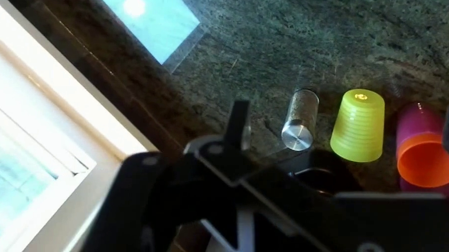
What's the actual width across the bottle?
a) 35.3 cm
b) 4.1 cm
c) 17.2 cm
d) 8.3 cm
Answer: b) 4.1 cm
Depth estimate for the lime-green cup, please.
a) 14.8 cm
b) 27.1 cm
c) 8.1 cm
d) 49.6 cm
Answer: d) 49.6 cm
